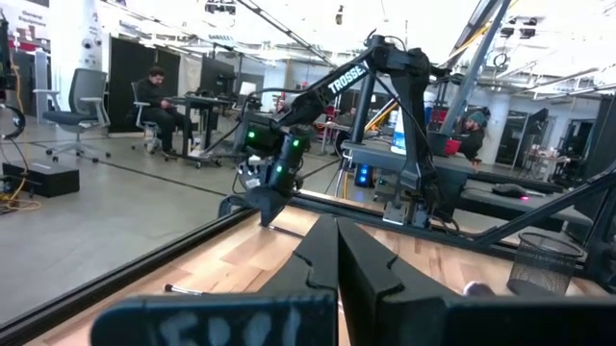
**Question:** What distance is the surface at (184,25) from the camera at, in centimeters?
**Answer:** Approximately 413.6 centimeters

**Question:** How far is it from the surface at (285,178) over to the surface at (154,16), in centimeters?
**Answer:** Approximately 453.6 centimeters

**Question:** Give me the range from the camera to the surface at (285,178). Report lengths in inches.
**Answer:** Approximately 20.5 inches

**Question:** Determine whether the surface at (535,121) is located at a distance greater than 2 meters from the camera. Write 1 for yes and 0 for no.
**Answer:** 1

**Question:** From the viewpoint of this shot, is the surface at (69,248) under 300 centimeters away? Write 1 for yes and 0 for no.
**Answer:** 1

